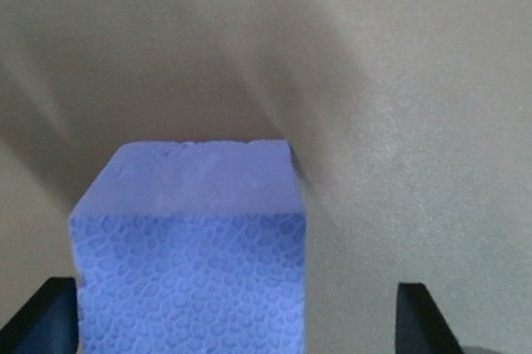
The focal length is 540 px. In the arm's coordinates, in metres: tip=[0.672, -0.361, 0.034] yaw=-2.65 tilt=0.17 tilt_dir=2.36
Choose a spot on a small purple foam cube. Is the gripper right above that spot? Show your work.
Small purple foam cube: at (192, 274)
Spot straight below the gripper: (237, 310)
Offset right in the image ≈ -0.010 m
Offset up in the image ≈ 0.025 m
Image right, in the arm's axes = (cos(yaw), sin(yaw)) = (cos(-2.65), sin(-2.65)) = (-0.882, -0.472)
Image up, in the arm's axes = (-sin(yaw), cos(yaw)) = (0.472, -0.882)
Move = offset right × image right + offset up × image up = -0.010 × (-0.882, -0.472) + 0.025 × (0.472, -0.882) = (0.021, -0.017) m
Target = tip + move = (0.672, -0.361) + (0.021, -0.017) = (0.693, -0.378) m
Distance to move = √(0.021² + (-0.017)²) = 0.027 m
Lined up (within 0.02 m)? 0.027 ≥ 0.02, so no
